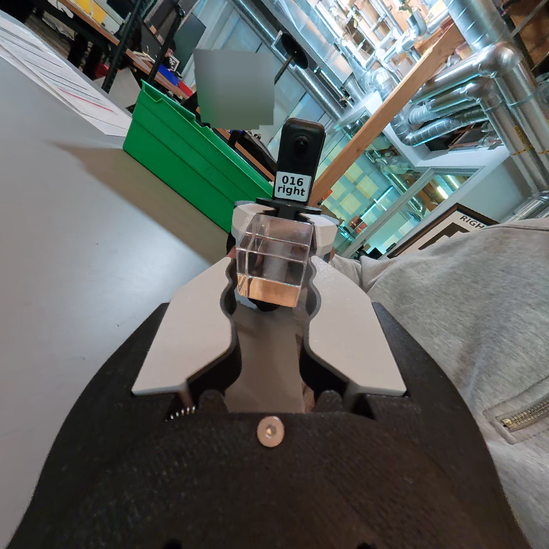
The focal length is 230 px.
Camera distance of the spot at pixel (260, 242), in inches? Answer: 5.1 inches
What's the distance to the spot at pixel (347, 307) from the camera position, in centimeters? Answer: 8.9 centimeters
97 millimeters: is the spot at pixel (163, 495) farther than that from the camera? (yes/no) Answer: no
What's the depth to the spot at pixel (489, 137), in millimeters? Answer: 2643 millimeters
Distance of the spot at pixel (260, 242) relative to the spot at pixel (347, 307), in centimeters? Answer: 6.2 centimeters
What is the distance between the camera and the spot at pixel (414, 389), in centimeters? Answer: 6.2 centimeters
